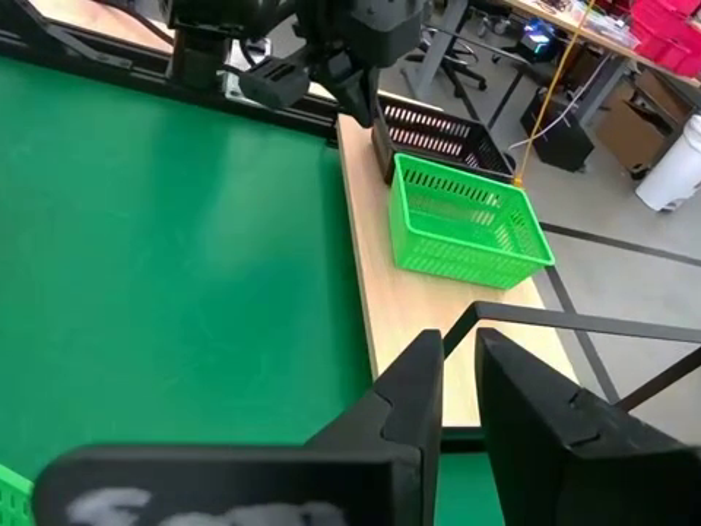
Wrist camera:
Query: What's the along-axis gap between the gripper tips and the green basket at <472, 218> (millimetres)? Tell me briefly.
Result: Something like 411 millimetres.
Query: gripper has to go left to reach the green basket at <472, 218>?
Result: no
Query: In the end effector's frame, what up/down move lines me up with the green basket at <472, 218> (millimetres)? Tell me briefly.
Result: You'd move 77 millimetres down.
